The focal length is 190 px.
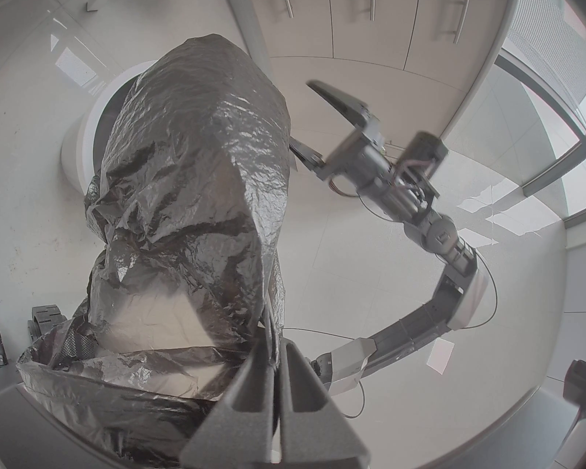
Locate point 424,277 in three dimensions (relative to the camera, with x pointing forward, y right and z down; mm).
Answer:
(990, 778, 244)

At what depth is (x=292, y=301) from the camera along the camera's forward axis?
1052 mm

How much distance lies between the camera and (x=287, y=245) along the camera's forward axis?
1147 millimetres

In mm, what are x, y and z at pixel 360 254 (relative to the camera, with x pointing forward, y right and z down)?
(1079, 397, 116)

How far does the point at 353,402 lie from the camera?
82.7 cm

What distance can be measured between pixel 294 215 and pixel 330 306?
589 millimetres

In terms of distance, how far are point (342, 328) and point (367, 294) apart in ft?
0.769

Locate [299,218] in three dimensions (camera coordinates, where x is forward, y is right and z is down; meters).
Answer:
(1.187, 0.042, -0.103)

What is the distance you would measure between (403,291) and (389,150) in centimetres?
75.6

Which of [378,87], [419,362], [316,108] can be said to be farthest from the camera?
[419,362]

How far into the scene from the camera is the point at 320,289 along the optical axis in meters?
1.052

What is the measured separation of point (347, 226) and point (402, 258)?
0.382 m

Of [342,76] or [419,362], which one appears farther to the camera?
[419,362]

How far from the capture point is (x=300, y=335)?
38.82 inches

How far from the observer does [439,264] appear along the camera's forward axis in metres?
0.994

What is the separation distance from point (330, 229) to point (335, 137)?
52.2 centimetres

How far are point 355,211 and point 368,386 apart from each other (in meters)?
1.044

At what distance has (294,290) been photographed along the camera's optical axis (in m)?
1.067

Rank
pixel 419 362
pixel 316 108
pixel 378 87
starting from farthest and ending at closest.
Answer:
1. pixel 419 362
2. pixel 316 108
3. pixel 378 87

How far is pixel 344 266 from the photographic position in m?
1.071

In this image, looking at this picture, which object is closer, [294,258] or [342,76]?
[342,76]

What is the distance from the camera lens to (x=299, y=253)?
1.124 m

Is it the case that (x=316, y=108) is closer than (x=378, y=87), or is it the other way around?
(x=378, y=87)
